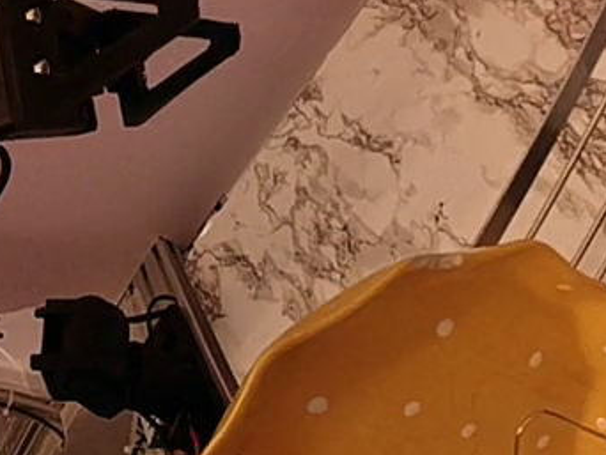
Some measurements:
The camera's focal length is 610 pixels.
Q: What is the distance between the camera and the surface at (62, 71)?
A) 106 mm
B) 52 mm
C) 218 mm
A: C
Q: Estimate the real-world distance between the surface at (62, 71) and the surface at (227, 296).
A) 796 mm
B) 174 mm
C) 1703 mm
D) 372 mm
A: D
Q: How far is the surface at (307, 146) from me, looking through this camera?
A) 283 mm
B) 564 mm
A: B
Q: From the camera, how far is the surface at (227, 296)?
A) 568 mm
B) 874 mm
A: A
Q: how far away is the surface at (20, 236) from the camera in this shot
A) 650 mm
B) 2479 mm
C) 1270 mm
D) 4840 mm
A: A
Q: Does the surface at (254, 328) lie farther from the camera than the surface at (424, 386)?
A) Yes
B) No
A: A
Q: What's the depth to the surface at (160, 172)?
A) 680 mm
B) 448 mm
A: A
